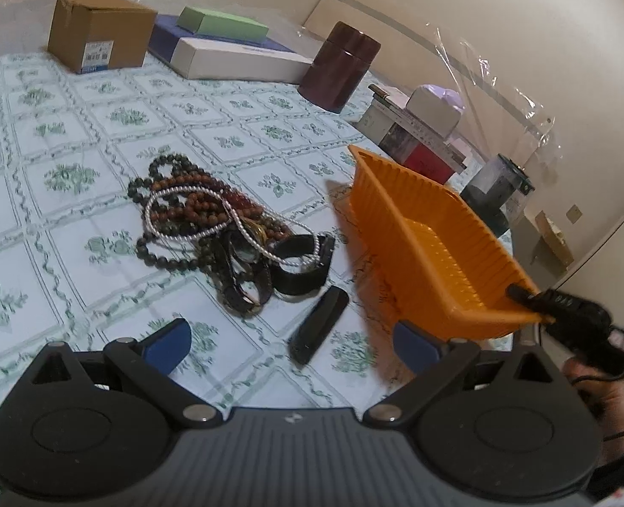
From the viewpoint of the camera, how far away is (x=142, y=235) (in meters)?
0.213

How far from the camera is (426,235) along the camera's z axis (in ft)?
1.456

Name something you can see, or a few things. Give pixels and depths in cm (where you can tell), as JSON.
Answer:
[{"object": "dark red canister", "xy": [342, 67], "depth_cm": 56.9}, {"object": "cardboard box", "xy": [102, 33], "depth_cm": 28.3}, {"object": "orange plastic tray", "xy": [429, 248]}, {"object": "tissue box", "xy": [433, 111], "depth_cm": 51.5}, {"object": "dark glass jar", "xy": [499, 193]}]

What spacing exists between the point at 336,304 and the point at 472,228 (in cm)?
27.3

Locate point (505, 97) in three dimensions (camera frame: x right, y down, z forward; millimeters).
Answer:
(1054, -818, 1313)

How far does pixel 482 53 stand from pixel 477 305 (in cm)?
165.0

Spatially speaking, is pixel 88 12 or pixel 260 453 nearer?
pixel 260 453

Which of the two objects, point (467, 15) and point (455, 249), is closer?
point (455, 249)

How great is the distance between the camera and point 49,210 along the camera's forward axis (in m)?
0.176

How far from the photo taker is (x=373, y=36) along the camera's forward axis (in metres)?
1.527

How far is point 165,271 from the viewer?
0.206 meters

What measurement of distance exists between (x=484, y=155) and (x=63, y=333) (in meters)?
1.816

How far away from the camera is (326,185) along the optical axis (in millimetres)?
398

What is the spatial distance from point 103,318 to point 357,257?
243 mm

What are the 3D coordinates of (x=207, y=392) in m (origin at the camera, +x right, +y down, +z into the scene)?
(-0.060, 0.082, 0.167)

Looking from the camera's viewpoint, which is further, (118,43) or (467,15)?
(467,15)

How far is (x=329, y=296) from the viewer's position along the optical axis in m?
0.247

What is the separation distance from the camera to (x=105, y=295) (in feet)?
0.554
